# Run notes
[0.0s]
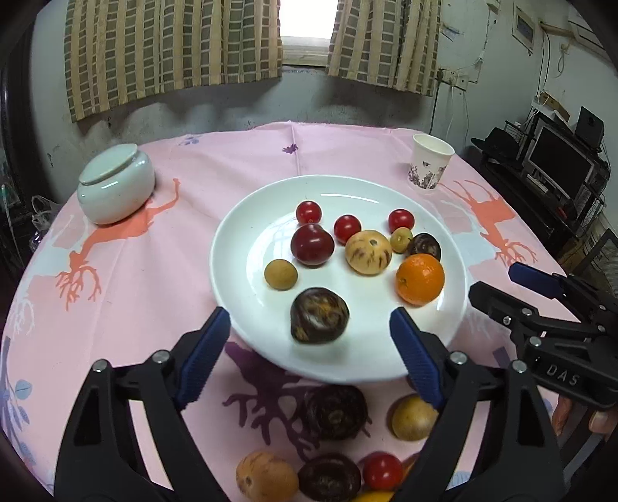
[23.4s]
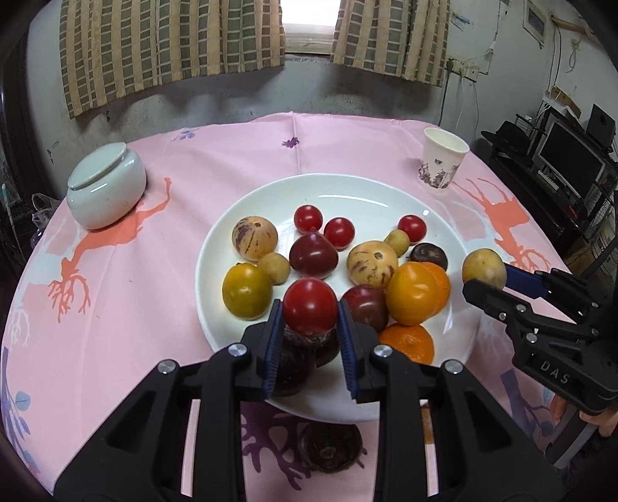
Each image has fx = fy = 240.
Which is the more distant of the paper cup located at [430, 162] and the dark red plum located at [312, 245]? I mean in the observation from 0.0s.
the paper cup
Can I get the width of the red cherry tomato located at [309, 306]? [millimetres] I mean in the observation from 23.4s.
approx. 25 millimeters
